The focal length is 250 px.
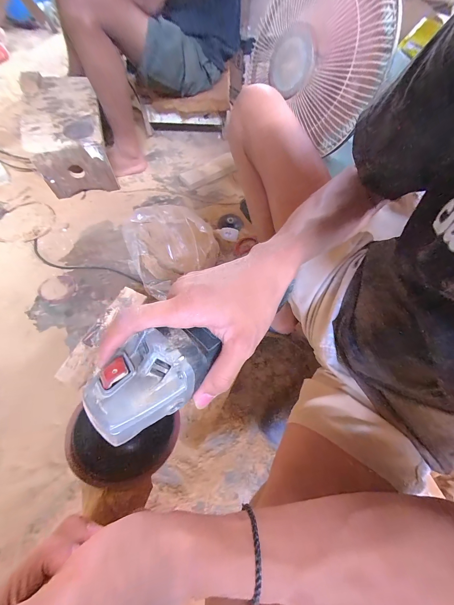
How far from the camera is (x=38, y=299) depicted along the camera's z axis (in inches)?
29.32

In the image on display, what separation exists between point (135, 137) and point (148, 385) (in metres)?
1.113

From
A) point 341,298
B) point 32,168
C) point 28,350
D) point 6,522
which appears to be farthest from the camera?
point 32,168

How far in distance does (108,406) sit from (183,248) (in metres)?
0.667

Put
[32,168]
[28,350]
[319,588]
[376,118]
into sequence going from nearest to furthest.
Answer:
[319,588]
[376,118]
[28,350]
[32,168]

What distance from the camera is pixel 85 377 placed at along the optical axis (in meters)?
0.499

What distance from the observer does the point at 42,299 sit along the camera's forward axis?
0.747 meters

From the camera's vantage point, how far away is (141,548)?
0.140m

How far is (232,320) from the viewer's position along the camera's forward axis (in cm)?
20.4

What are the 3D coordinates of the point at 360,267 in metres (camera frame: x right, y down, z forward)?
(0.218, -0.056, 0.400)

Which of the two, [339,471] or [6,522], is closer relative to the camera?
[339,471]

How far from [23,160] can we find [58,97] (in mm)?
259

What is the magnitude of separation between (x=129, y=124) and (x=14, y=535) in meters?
1.273

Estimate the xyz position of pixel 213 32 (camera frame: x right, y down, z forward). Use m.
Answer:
(-0.049, -0.978, 0.887)

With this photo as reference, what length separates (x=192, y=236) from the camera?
2.530 feet

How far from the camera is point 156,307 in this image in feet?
0.633

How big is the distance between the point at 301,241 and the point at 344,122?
47.1cm

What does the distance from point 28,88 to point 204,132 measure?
0.633 meters

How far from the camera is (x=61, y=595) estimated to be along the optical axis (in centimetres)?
11.0

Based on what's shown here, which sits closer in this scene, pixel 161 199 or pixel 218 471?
pixel 218 471

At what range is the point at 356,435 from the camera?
316 mm

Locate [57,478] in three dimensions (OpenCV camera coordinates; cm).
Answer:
(-38.6, 40.1, 55.9)

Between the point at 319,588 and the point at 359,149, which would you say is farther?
the point at 359,149
